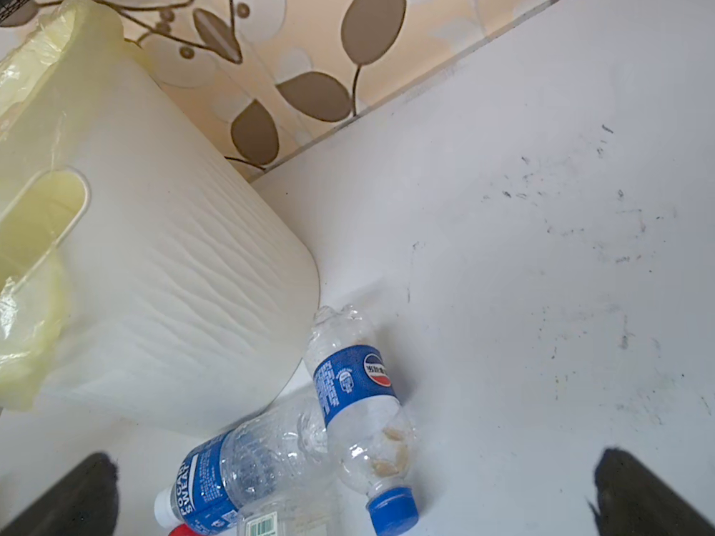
1. the blue-capped bottle @ (x=372, y=442) how wide
Measure in centimetres. No need to be exact. Tell me briefly.
Roughly 6 cm.
2. What's the depth of the red cap @ (x=181, y=534) in this frame? Measure in centimetres. No need to be exact. Answer in a sentence.
I'd say 40 cm.
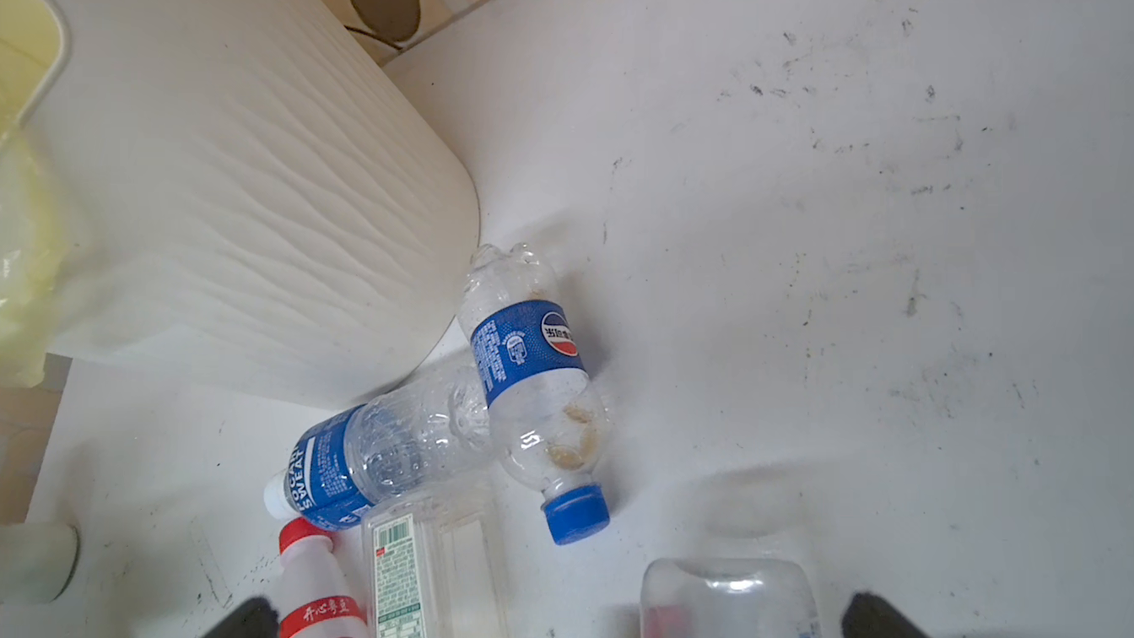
3. the labelled bottle @ (x=404, y=441) how wide
Measure in centimetres. No need to be exact. Tell me briefly.
Roughly 5 cm.
4. What's the depth of the labelled bottle @ (x=404, y=441) in this frame? Measure in centimetres. No need to be exact. Answer in a sentence.
I'd say 31 cm.
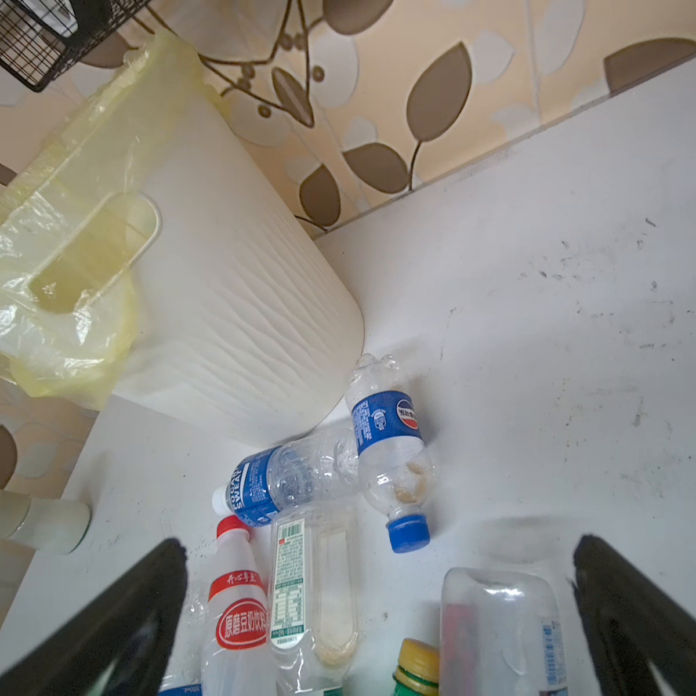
5. What's the depth of the white ribbed bin @ (x=246, y=351) in this frame? Measure in centimetres. No need to be exact. Answer in a sentence.
I'd say 33 cm.
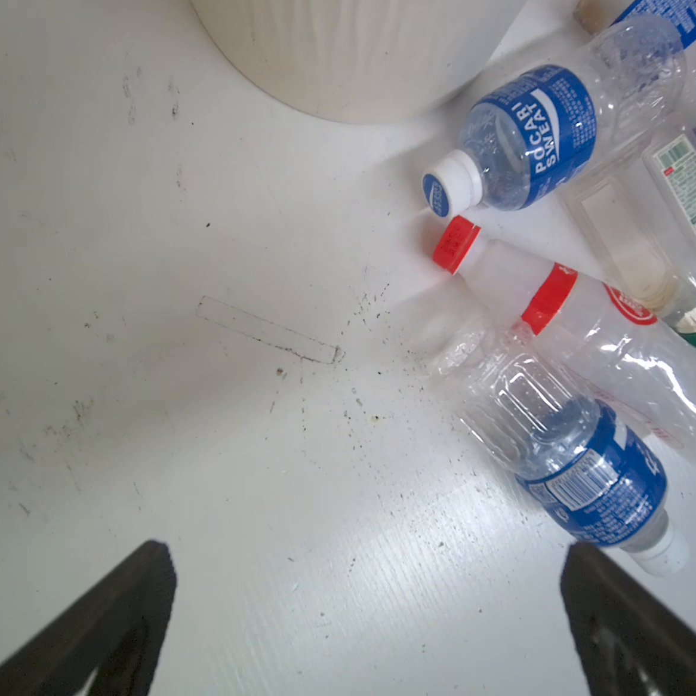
6. What's the depth of the labelled bottle @ (x=563, y=115) in this frame? Measure in centimetres. No need to be exact. Answer in a sentence.
I'd say 21 cm.
